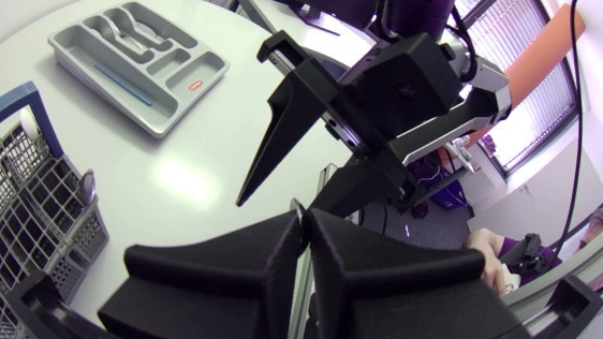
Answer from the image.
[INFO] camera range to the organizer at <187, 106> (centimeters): 38
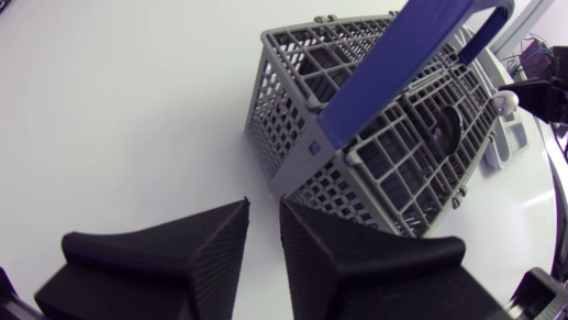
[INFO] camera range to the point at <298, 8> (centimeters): 35
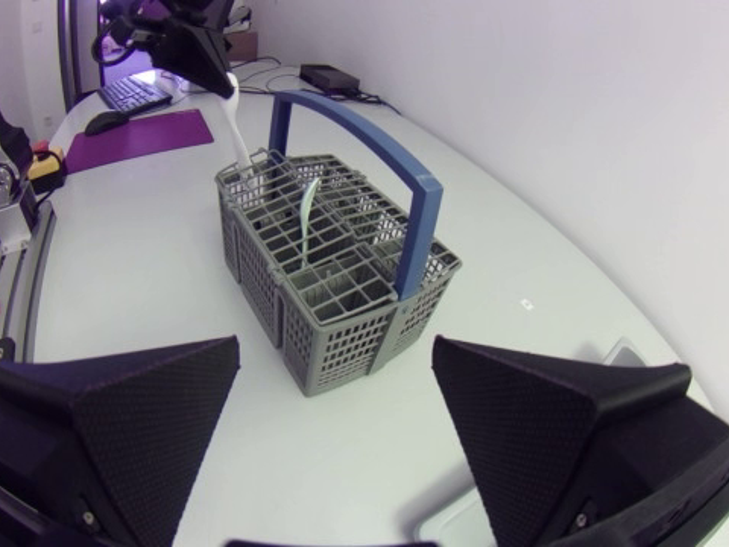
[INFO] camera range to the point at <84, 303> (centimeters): 31
